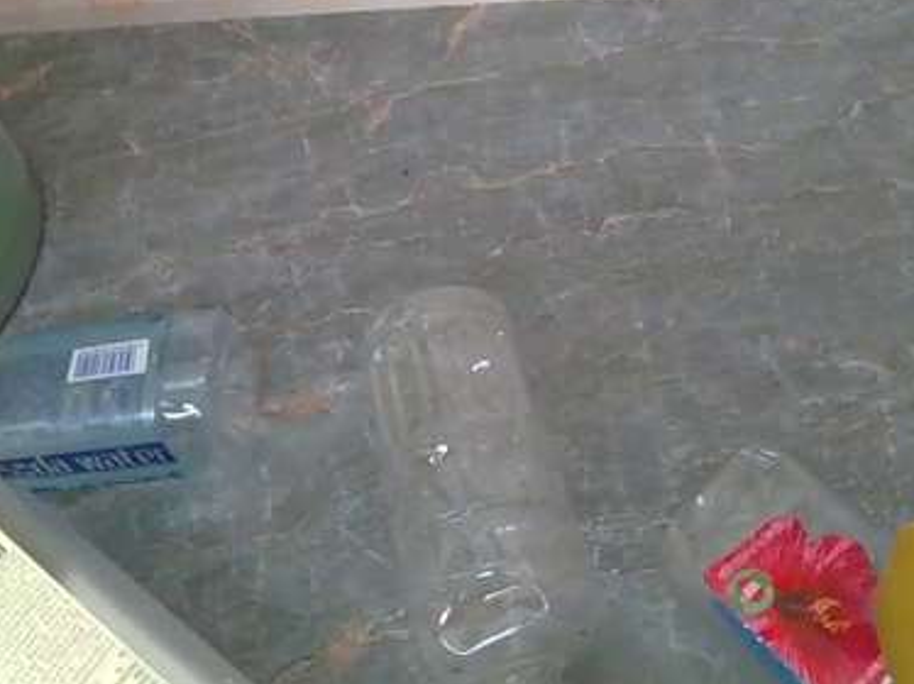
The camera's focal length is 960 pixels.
[request] Would pulling the blue-capped bottle seen at (147, 399) toward the close bottle seen at (494, 548) mean dragging it to the left in the image?
[reply] No
[request] Horizontally speaking, is the close bottle seen at (494, 548) between the blue-capped bottle seen at (147, 399) and the right edge of the image?
[reply] Yes
[request] Reading the picture as a north-up map, is the blue-capped bottle seen at (147, 399) further north than the close bottle seen at (494, 548)?
[reply] Yes
